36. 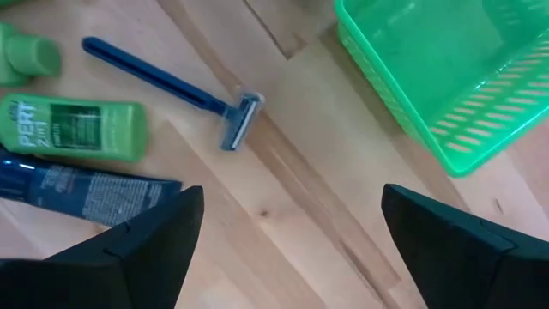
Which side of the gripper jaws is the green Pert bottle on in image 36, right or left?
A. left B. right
A
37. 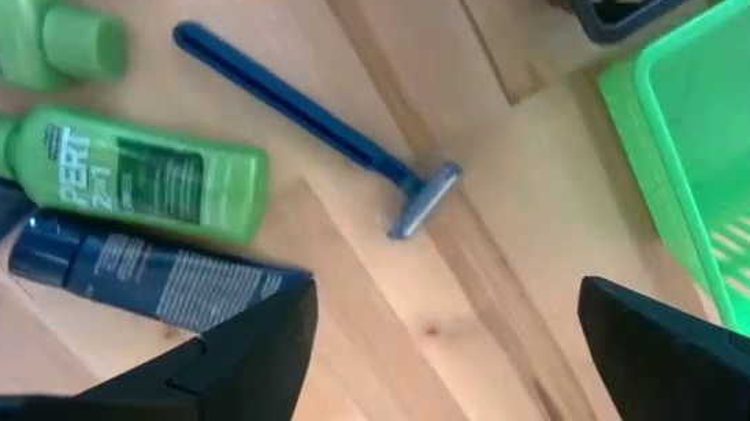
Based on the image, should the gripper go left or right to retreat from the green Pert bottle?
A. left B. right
B
